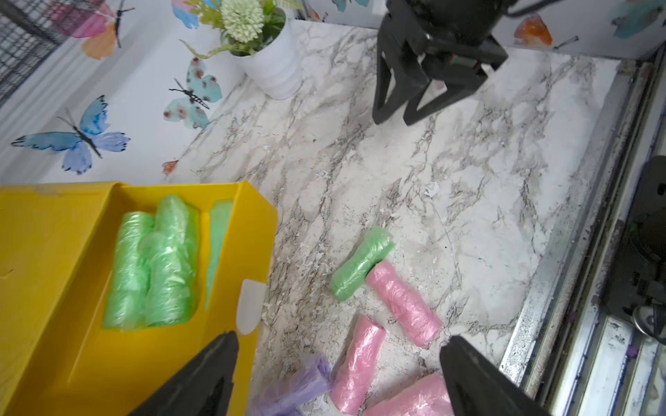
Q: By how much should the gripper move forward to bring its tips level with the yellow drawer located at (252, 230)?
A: 10.8 centimetres
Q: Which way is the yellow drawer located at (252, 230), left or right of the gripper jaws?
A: left
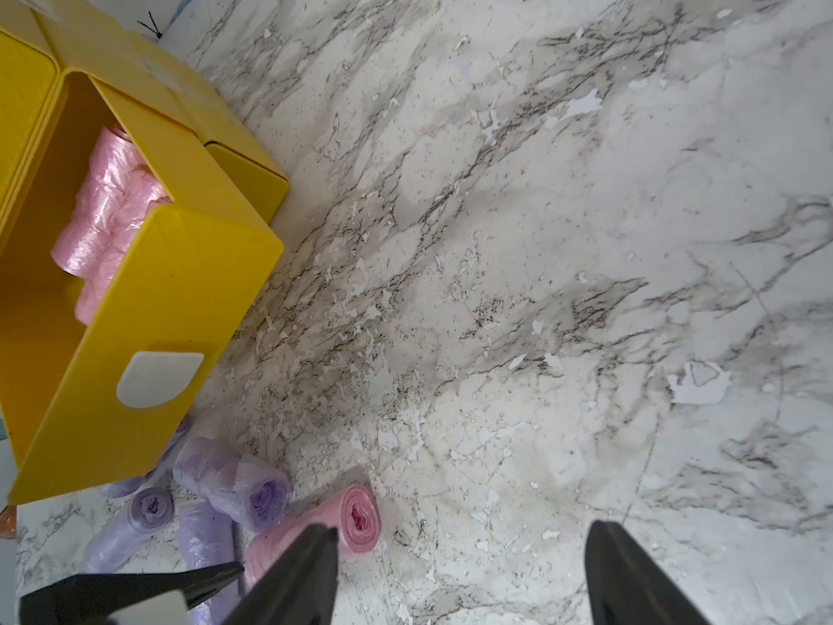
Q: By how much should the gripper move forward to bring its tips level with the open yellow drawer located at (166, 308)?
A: 12.0 centimetres
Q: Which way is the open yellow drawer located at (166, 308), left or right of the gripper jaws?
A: left
